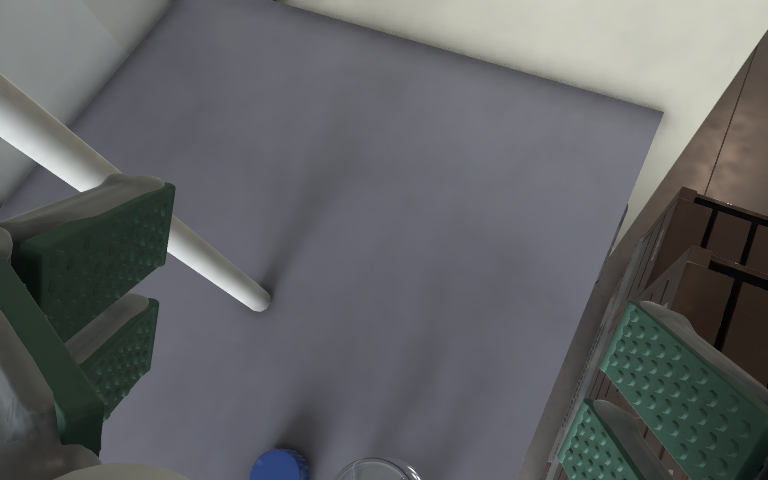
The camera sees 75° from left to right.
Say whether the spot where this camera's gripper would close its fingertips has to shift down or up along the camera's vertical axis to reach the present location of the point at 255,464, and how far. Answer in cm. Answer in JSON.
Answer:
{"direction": "down", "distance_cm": 17.5}

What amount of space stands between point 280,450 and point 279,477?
0.022m

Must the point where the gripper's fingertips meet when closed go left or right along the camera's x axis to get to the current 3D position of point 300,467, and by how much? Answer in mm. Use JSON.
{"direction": "left", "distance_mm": 74}

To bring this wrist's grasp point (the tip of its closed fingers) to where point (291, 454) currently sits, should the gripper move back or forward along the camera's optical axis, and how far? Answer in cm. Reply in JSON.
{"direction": "forward", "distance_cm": 31.6}

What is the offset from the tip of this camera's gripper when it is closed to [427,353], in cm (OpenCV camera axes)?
(4.2, 8.6, 35.5)

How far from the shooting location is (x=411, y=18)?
614 millimetres

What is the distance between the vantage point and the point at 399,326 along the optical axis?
497 millimetres

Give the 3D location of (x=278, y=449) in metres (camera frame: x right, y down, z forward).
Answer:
(-0.094, 0.187, 0.443)

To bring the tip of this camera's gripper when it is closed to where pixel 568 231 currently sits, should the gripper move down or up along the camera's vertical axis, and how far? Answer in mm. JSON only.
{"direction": "up", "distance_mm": 33}

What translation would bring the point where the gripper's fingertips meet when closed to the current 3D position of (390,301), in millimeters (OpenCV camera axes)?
(6, 39, 382)

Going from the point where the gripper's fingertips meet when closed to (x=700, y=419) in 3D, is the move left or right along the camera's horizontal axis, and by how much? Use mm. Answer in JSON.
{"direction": "right", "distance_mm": 59}

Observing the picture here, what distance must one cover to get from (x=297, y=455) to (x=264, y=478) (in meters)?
0.033

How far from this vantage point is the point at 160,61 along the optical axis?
702 mm

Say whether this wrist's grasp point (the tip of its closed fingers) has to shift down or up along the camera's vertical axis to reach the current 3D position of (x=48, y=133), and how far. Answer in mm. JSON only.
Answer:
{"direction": "up", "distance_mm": 78}

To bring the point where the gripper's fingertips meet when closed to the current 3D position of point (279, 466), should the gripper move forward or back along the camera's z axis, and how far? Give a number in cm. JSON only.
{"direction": "forward", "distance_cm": 31.0}

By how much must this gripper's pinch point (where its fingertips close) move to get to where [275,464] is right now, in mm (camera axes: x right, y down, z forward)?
(-96, 174, 311)

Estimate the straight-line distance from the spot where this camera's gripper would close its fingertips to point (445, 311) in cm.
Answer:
37.6

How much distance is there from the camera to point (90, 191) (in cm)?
9.6

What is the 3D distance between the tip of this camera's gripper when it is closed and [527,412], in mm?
369

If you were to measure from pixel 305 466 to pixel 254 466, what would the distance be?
4.5 cm
